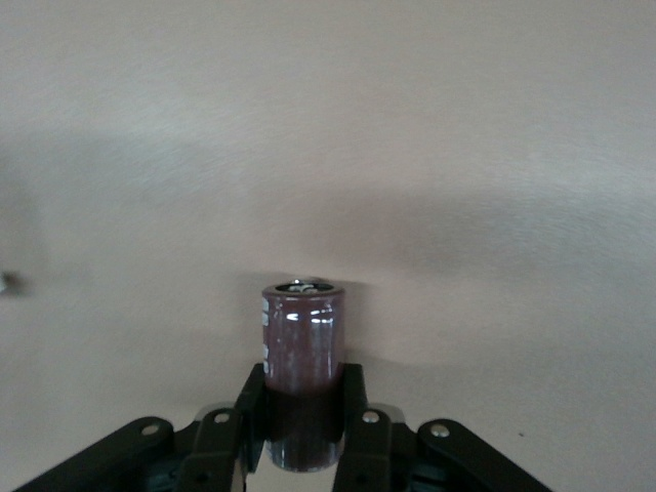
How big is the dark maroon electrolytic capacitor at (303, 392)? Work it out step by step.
Real size ≈ 6.6 cm
Edges: (303, 280), (303, 470)
Size in the image = 470 − 280 = 190 px
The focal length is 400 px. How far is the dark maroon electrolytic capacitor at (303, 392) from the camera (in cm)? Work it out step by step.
Depth = focal length × real size ÷ size in the image = 400 × 6.6 ÷ 190 = 13.9 cm
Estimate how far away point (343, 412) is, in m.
0.142
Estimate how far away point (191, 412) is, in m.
0.173
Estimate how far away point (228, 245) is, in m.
0.161
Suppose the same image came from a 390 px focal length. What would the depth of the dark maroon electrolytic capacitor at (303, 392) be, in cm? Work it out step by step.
Depth = focal length × real size ÷ size in the image = 390 × 6.6 ÷ 190 = 13.5 cm
